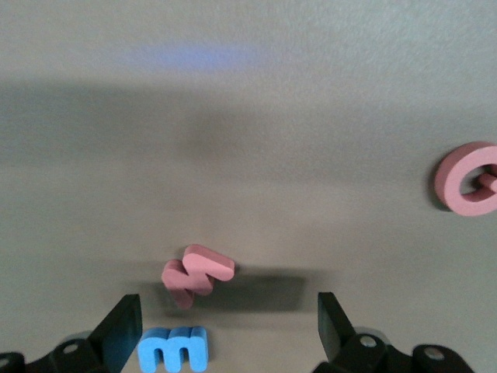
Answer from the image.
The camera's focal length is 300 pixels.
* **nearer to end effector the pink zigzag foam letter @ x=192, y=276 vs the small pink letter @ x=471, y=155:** the pink zigzag foam letter
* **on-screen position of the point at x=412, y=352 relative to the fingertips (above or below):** below
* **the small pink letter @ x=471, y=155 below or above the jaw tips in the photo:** above
